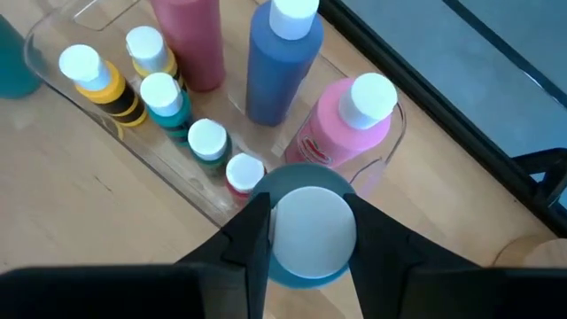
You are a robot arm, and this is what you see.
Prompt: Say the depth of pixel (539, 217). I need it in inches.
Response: 13.5 inches

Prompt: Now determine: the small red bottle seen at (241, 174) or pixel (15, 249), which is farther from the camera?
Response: pixel (15, 249)

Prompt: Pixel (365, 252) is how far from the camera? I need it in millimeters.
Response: 81 millimeters

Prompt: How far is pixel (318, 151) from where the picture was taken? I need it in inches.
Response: 8.3 inches

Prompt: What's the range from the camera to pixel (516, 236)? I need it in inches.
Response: 13.3 inches

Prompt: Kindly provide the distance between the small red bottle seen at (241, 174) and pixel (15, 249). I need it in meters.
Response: 0.234 meters

